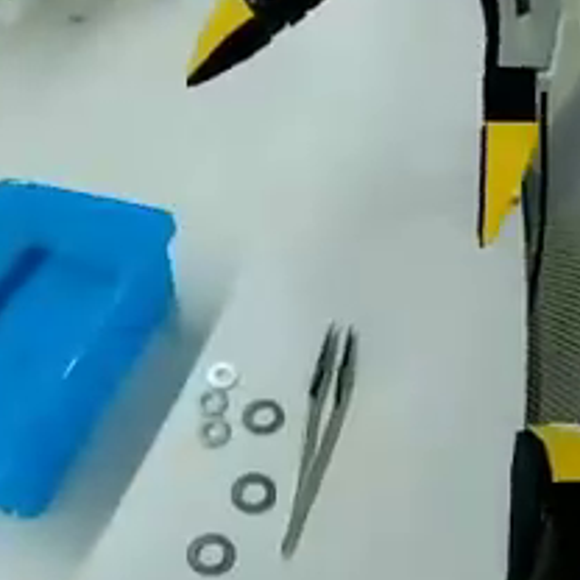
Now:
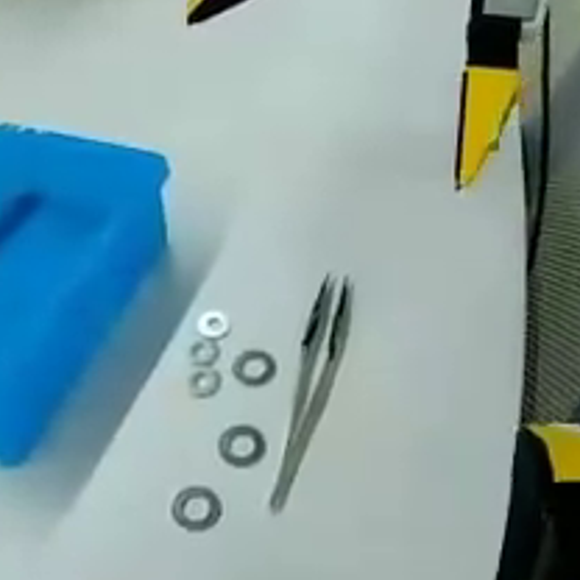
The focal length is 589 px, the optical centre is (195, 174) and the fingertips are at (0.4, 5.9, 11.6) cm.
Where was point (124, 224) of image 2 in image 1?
[133, 281]
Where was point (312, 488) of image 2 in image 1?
[322, 532]
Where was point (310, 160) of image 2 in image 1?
[315, 210]
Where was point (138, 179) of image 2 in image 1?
[145, 236]
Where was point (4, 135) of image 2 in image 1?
[9, 189]
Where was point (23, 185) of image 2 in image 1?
[30, 238]
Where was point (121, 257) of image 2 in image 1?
[130, 313]
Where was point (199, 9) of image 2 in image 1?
[200, 71]
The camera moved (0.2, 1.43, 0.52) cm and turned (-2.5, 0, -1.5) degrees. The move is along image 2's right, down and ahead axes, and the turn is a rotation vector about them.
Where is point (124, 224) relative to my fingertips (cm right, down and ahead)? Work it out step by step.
Match in image 1: (133, 281)
Lens distortion: small
With the camera's turn undone = (133, 281) rotated by (2.5, 0, 1.5) degrees = (131, 253)
Parallax in y = 253 − 224 = 29 px
Pixels from centre = 253 − 174 = 79 px
Depth = (focal length × move down − pixels from centre × move ahead) ÷ parallax = (589 × 1.43 − 79 × 0.52) ÷ 29 = (842.27 − 41.08) ÷ 29 = 801.19 ÷ 29 = 27.6 cm
Right of the camera = (x − centre x) × depth ÷ focal length = (124 − 195) × 27.6 ÷ 589 = -3.3 cm
Down from the camera = (y − centre y) × depth ÷ focal length = (224 − 174) × 27.6 ÷ 589 = 2.3 cm
From the fingertips = (right, down, depth) − fingertips = (-3.3, 2.3, 27.6) − (0.4, 5.9, 11.6) = (-3.7, -3.6, 16.0) cm
If I closed now, would that point be between the fingertips? no
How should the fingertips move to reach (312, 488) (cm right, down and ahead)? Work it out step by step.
Match in image 1: (322, 532)
Lens distortion: too large to triangulate
Depth by eye ≈ 20.6 cm
Right of the camera ≈ 4.6 cm
Down from the camera ≈ 12.4 cm
From the fingertips = (right, down, depth) − fingertips = (4.6, 12.4, 20.6) − (0.4, 5.9, 11.6) = (4.2, 6.5, 9.0) cm
If I closed now, would that point be between the fingertips? no
